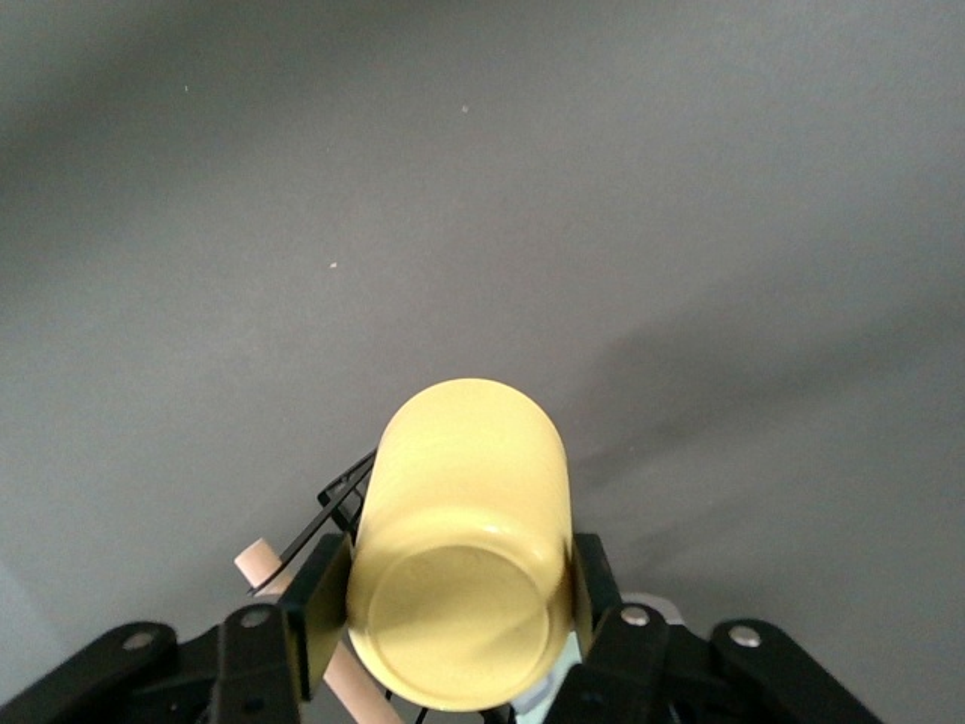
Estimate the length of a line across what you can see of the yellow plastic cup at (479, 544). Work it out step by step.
Actual span ≈ 5.3 cm
Opposite edges: (358, 544), (570, 544)
Span in the image = 570 - 358 = 212 px
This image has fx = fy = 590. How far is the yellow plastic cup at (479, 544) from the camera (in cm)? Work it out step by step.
Depth = focal length * actual span / span in the image = 590 * 5.3 / 212 = 14.8 cm
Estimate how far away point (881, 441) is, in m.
0.365
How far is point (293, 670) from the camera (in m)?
0.093
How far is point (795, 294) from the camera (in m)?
0.356
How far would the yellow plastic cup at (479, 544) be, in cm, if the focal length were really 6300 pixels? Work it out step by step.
Depth = focal length * actual span / span in the image = 6300 * 5.3 / 212 = 157.5 cm
